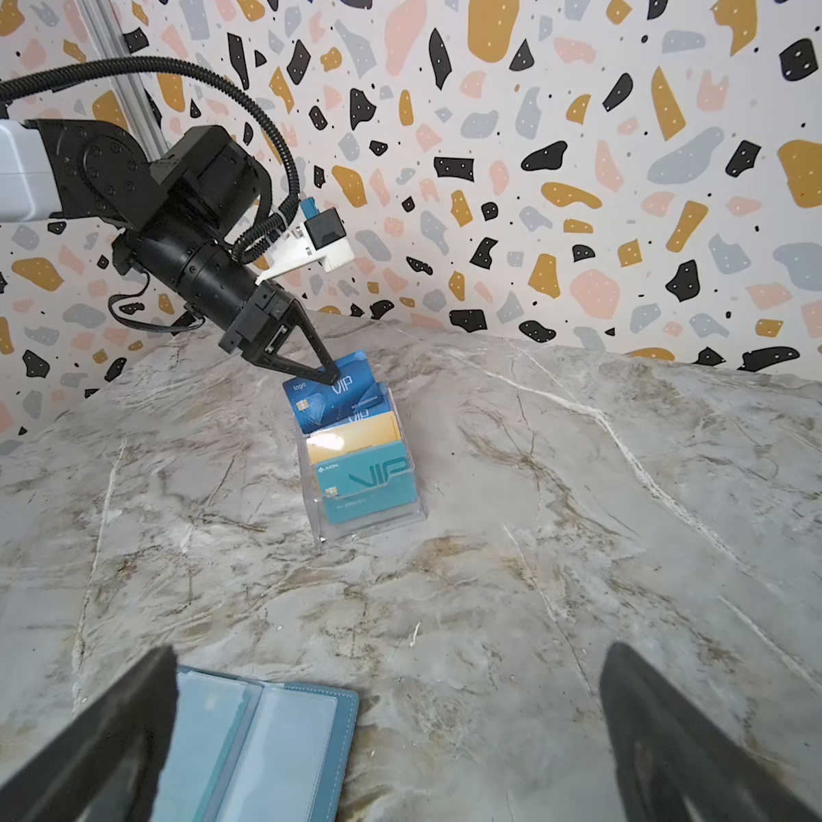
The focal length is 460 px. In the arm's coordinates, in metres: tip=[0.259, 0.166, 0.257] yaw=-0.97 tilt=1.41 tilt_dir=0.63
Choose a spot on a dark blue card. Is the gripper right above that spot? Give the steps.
Dark blue card: at (336, 399)
Spot straight below the gripper: below the picture
Error right in the picture ~ -0.073 m
Error up in the picture ~ 0.322 m
Picture right, in the arm's axes = (cos(yaw), sin(yaw)) = (cos(-0.97), sin(-0.97)) = (0.565, -0.825)
Picture up, in the arm's axes = (-sin(yaw), cos(yaw)) = (0.825, 0.565)
Move = error right * picture right + error up * picture up = -0.073 * (0.565, -0.825) + 0.322 * (0.825, 0.565) = (0.224, 0.242) m
Goal = tip + move = (0.259, 0.166) + (0.224, 0.242) = (0.483, 0.408) m
Length of the move = sqrt(0.224**2 + 0.242**2) = 0.330 m
Lined up (within 0.02 m)? 0.330 >= 0.02, so no
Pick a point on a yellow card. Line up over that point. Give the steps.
Yellow card: at (354, 438)
Spot straight below the gripper: below the picture
Error right in the picture ~ -0.059 m
Error up in the picture ~ 0.295 m
Picture right, in the arm's axes = (cos(yaw), sin(yaw)) = (cos(-0.97), sin(-0.97)) = (0.565, -0.825)
Picture up, in the arm's axes = (-sin(yaw), cos(yaw)) = (0.825, 0.565)
Move = error right * picture right + error up * picture up = -0.059 * (0.565, -0.825) + 0.295 * (0.825, 0.565) = (0.210, 0.215) m
Goal = tip + move = (0.259, 0.166) + (0.210, 0.215) = (0.469, 0.381) m
Length of the move = sqrt(0.210**2 + 0.215**2) = 0.301 m
Lined up to begin with (within 0.02 m)? 0.301 >= 0.02, so no
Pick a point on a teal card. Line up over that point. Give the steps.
Teal card: at (365, 485)
Spot straight below the gripper: below the picture
Error right in the picture ~ -0.053 m
Error up in the picture ~ 0.258 m
Picture right, in the arm's axes = (cos(yaw), sin(yaw)) = (cos(-0.97), sin(-0.97)) = (0.565, -0.825)
Picture up, in the arm's axes = (-sin(yaw), cos(yaw)) = (0.825, 0.565)
Move = error right * picture right + error up * picture up = -0.053 * (0.565, -0.825) + 0.258 * (0.825, 0.565) = (0.183, 0.189) m
Goal = tip + move = (0.259, 0.166) + (0.183, 0.189) = (0.442, 0.355) m
Length of the move = sqrt(0.183**2 + 0.189**2) = 0.263 m
Lined up to begin with (within 0.02 m)? 0.263 >= 0.02, so no
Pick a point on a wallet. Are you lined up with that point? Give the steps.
Wallet: at (268, 755)
Spot straight below the gripper: below the picture
Error right in the picture ~ -0.115 m
Error up in the picture ~ 0.071 m
Picture right, in the arm's axes = (cos(yaw), sin(yaw)) = (cos(-0.97), sin(-0.97)) = (0.565, -0.825)
Picture up, in the arm's axes = (-sin(yaw), cos(yaw)) = (0.825, 0.565)
Move = error right * picture right + error up * picture up = -0.115 * (0.565, -0.825) + 0.071 * (0.825, 0.565) = (-0.006, 0.135) m
Goal = tip + move = (0.259, 0.166) + (-0.006, 0.135) = (0.253, 0.301) m
Length of the move = sqrt((-0.006)**2 + 0.135**2) = 0.135 m
Lined up (within 0.02 m)? 0.135 >= 0.02, so no
